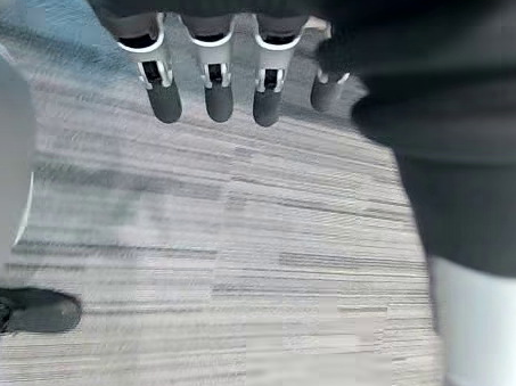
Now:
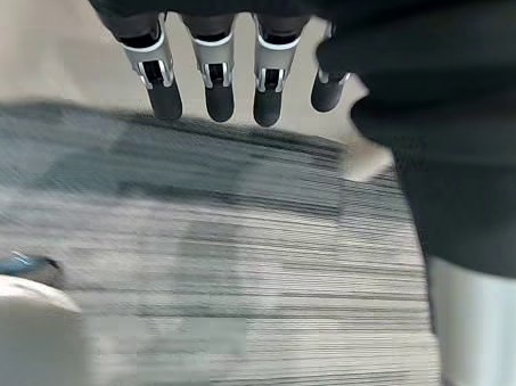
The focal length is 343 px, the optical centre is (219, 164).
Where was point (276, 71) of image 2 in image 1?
on the gripper
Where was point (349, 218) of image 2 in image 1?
hidden
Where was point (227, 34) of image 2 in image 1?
on the gripper
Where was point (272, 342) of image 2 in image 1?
[351, 233]
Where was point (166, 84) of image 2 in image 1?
on the gripper
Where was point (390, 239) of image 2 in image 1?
hidden
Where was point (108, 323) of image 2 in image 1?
[241, 204]
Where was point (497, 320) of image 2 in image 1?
on the gripper
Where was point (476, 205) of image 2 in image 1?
on the gripper
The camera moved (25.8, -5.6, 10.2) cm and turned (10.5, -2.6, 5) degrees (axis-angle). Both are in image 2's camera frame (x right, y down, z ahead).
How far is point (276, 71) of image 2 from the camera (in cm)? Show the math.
Match in image 1: it moves with the camera, so can't triangulate
Depth: about 15.4 cm
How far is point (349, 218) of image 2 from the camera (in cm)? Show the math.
Match in image 1: hidden, so can't triangulate
Depth: about 72.7 cm
